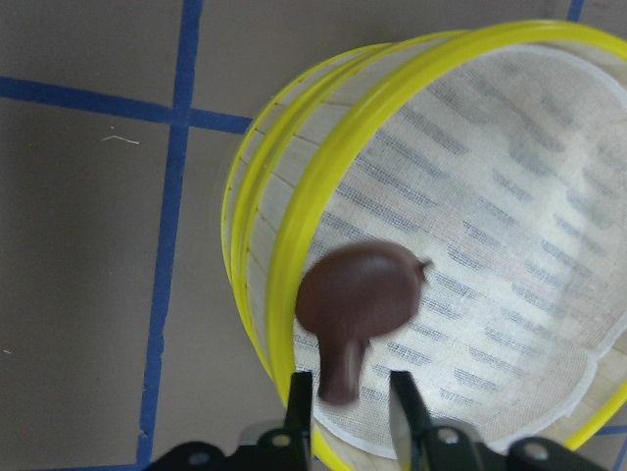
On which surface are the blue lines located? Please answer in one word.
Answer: Floor
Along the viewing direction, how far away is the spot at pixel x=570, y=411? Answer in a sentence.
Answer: It's about 25.4 centimeters away.
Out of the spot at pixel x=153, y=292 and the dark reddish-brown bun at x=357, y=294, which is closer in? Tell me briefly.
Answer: Going with the dark reddish-brown bun at x=357, y=294.
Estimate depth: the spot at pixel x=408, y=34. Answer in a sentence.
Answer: I'd estimate 27.6 centimeters.
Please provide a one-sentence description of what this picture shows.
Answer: A dark reddish-brown, rounded object with a stubby projection appears in front of a black gripper, over a white, patterned round container with yellow rims that stands on a grey floor marked with blue lines.
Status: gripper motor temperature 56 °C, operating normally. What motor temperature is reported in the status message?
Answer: 56 °C
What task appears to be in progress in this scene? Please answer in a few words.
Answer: Placing an object into a container
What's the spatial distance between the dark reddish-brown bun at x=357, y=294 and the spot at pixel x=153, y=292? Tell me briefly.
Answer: 16.3 centimeters or so.
